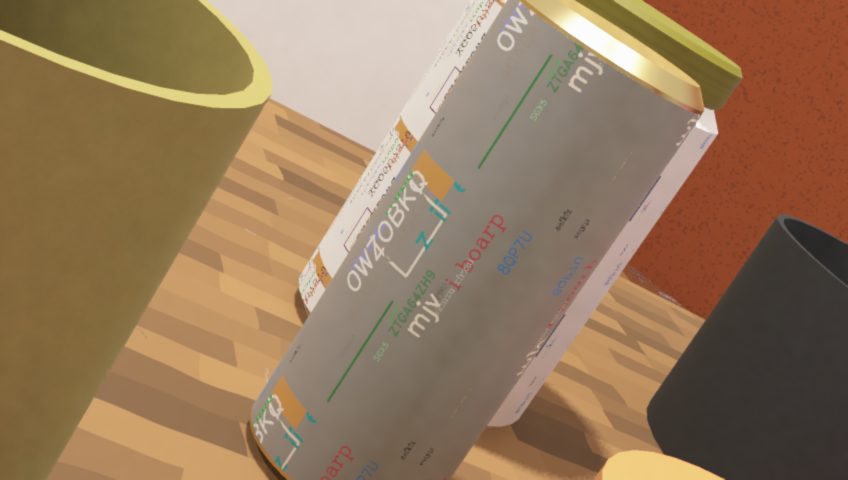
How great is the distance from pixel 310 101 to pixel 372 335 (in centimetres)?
158.2

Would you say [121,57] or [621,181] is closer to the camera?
[121,57]

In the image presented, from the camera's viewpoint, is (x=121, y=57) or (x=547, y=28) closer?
(x=121, y=57)

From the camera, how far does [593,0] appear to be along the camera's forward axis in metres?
0.37

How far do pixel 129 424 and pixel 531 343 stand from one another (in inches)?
3.80

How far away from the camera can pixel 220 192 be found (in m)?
0.48

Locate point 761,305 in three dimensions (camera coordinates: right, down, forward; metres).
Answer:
(0.126, 0.024, 0.487)

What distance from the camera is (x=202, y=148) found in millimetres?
161

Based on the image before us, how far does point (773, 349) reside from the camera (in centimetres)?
47.3

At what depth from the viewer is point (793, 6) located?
12.137ft

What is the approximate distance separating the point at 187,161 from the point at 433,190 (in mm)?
142

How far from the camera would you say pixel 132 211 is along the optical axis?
0.16 m

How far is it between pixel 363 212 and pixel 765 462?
177 millimetres

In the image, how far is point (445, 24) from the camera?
185.8 cm

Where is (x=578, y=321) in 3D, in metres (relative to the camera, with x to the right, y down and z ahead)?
(0.048, 0.026, 0.409)

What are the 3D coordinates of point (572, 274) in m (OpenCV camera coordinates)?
(0.035, 0.008, 0.303)

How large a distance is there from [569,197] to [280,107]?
361mm

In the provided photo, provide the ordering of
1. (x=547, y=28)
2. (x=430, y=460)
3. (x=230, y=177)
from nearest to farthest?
(x=547, y=28) < (x=430, y=460) < (x=230, y=177)

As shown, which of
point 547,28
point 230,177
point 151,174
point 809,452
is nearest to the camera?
point 151,174

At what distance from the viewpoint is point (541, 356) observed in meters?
0.41

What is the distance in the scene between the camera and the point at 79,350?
16.8 centimetres

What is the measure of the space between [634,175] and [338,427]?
0.299 ft

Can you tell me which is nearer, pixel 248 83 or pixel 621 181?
pixel 248 83
